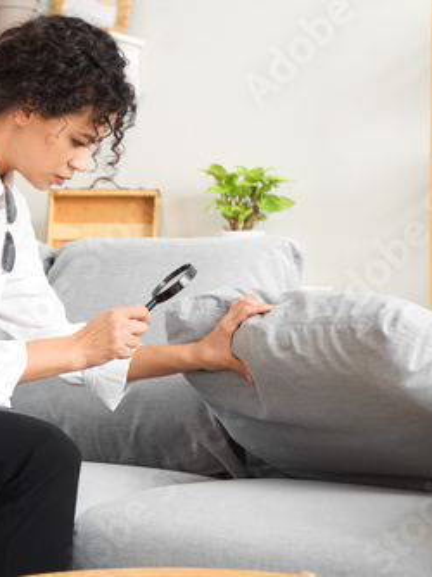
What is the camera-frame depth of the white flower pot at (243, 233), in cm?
322.3
